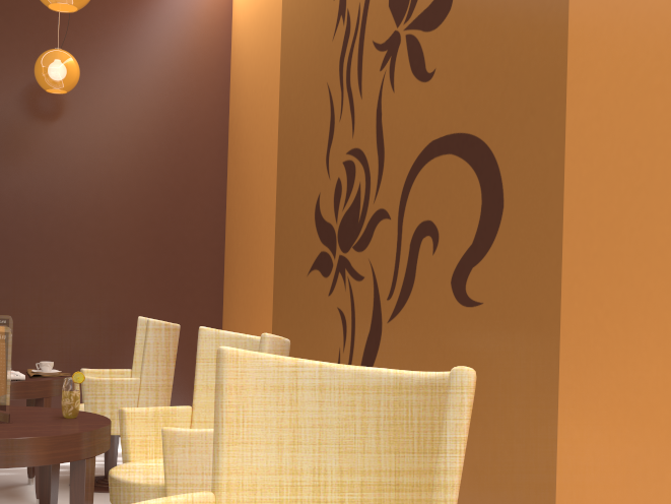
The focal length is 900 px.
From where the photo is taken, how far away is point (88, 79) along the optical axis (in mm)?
6586

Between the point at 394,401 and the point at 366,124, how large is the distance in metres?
2.17

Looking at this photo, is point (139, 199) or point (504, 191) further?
point (139, 199)

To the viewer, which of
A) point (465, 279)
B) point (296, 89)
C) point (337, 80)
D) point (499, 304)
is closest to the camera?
point (499, 304)

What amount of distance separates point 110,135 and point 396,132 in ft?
11.7

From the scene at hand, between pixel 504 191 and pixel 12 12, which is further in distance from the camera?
pixel 12 12

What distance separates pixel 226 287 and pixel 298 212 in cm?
195

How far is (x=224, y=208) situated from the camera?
22.6ft

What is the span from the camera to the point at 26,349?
6.33 meters

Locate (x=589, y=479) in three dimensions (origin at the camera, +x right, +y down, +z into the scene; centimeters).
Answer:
(64, 57, 230)

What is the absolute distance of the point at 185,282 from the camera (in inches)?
266

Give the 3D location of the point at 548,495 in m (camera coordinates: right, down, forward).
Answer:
(0.58, 0.66, 2.47)

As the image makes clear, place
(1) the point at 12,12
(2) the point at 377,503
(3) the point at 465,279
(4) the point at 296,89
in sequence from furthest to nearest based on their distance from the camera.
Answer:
(1) the point at 12,12
(4) the point at 296,89
(3) the point at 465,279
(2) the point at 377,503

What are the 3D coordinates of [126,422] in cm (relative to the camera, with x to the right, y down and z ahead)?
(-85, 69, 360)

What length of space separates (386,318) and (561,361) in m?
1.27

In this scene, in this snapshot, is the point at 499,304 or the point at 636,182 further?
the point at 499,304

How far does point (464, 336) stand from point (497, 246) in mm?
354

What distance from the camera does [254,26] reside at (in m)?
6.22

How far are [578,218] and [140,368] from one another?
12.6 ft

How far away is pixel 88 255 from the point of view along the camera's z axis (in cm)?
652

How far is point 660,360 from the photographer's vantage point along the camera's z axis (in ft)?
6.82

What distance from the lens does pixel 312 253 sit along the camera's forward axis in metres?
4.68

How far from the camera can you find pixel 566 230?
246cm
